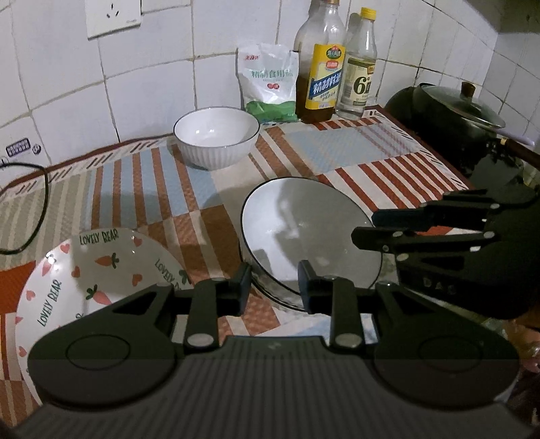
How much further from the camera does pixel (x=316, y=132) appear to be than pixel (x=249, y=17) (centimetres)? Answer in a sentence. Measured from the camera, pixel (x=316, y=132) sits behind pixel (x=249, y=17) by 11.8 centimeters.
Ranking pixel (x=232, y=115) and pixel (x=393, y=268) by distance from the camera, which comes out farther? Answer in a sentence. Of pixel (x=232, y=115) and pixel (x=393, y=268), the one with the larger depth is pixel (x=232, y=115).
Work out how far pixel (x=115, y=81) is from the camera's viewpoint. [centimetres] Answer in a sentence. Pixel (x=115, y=81) has a depth from the camera of 30.8 centimeters.
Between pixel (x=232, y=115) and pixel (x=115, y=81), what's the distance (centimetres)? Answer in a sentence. The Euclidean distance from pixel (x=232, y=115) to pixel (x=115, y=81) measures 20.8 centimeters.
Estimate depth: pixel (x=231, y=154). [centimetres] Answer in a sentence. The distance from the camera to pixel (x=231, y=154) is 31.0 centimeters.
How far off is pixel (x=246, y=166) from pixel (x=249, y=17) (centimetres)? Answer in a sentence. Pixel (x=246, y=166) lies at a distance from pixel (x=249, y=17) of about 25.9 centimeters.
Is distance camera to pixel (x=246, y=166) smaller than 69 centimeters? Yes.
